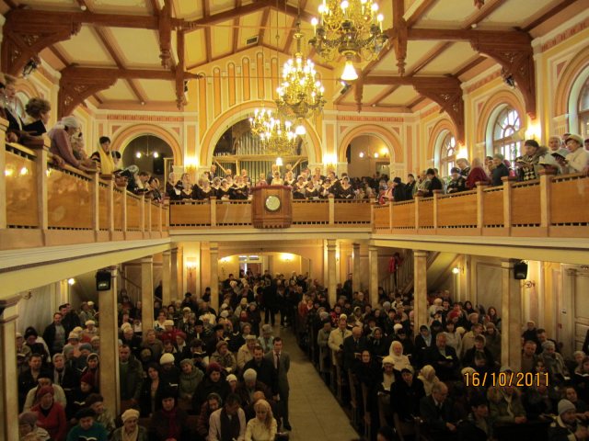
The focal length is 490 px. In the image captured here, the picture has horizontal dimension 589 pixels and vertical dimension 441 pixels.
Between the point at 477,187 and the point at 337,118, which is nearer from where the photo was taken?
the point at 477,187

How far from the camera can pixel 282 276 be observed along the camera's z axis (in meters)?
20.0

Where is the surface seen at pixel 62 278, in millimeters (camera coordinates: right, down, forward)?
(-2702, 679, 5754)

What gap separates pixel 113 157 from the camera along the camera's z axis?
30.4 feet

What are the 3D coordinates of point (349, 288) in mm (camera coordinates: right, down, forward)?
(2147, 2689, 19406)

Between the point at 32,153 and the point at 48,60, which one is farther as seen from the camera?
the point at 48,60

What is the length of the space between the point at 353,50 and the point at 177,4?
385 inches

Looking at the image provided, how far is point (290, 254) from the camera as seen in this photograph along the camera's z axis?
23.1 m

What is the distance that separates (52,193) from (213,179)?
439 inches

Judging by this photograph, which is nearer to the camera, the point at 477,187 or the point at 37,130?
the point at 37,130

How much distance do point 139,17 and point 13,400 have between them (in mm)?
10060

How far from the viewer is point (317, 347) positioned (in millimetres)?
13117

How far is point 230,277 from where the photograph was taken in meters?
20.1

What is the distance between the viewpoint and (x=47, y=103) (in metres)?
5.12

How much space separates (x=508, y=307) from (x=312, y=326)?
5.21m

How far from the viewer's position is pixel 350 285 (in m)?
19.7

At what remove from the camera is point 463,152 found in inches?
682

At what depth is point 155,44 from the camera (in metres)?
15.1

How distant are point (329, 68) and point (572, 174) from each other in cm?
1687

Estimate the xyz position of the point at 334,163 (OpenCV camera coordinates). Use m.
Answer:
(1.78, -2.55, 21.97)

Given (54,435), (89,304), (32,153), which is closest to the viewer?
(32,153)

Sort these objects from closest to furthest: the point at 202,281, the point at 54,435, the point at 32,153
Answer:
1. the point at 32,153
2. the point at 54,435
3. the point at 202,281

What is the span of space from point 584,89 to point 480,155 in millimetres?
4624
